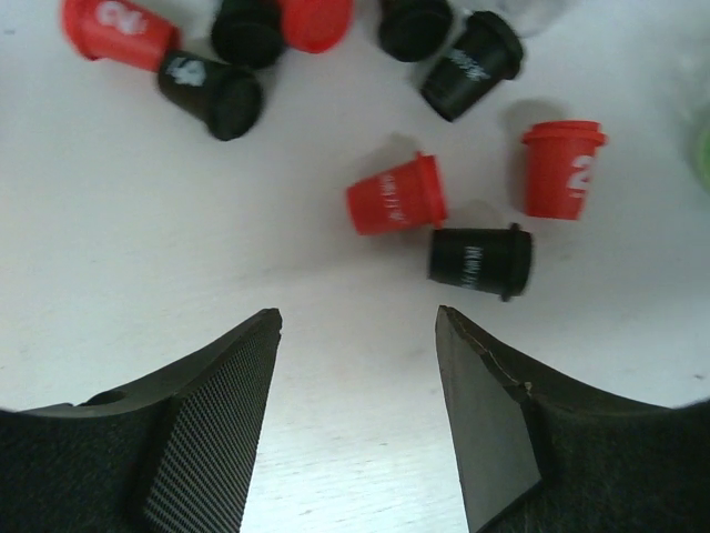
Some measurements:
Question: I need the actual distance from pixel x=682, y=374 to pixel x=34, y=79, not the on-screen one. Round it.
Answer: Just about 36 centimeters.

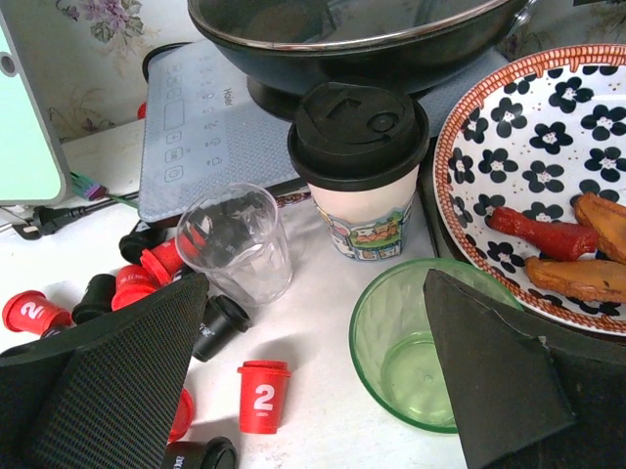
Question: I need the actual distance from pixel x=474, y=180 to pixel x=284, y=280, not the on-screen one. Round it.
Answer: Just about 16 centimeters.

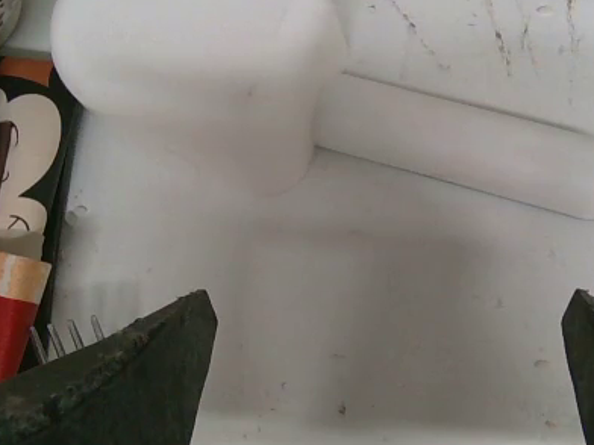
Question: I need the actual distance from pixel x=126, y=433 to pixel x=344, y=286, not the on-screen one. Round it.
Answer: Just about 10 centimeters.

